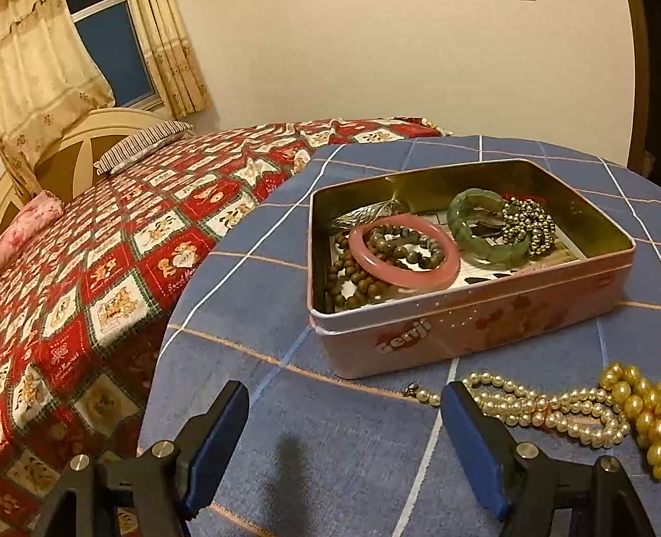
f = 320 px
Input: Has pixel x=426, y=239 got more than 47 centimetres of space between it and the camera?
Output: Nope
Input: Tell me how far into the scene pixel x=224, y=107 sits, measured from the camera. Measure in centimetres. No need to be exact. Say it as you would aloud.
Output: Two hundred seventeen centimetres
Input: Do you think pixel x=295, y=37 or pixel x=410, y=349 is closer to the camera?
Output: Pixel x=410, y=349
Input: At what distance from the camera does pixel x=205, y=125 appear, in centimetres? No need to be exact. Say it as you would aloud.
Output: Two hundred twelve centimetres
